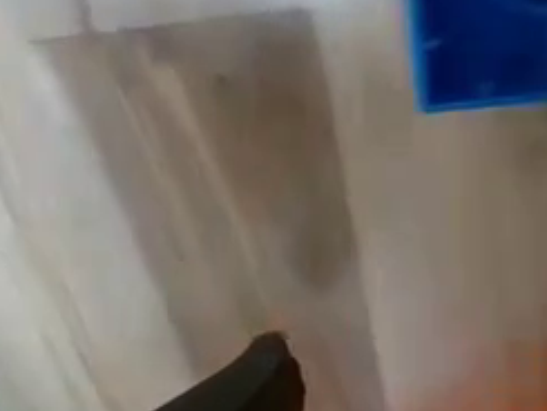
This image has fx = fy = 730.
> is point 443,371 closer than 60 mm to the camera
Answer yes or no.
No.
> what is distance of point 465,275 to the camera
Close to 115 mm.
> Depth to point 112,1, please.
I'd say 107 mm.
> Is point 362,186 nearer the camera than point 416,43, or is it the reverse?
Going with point 416,43.
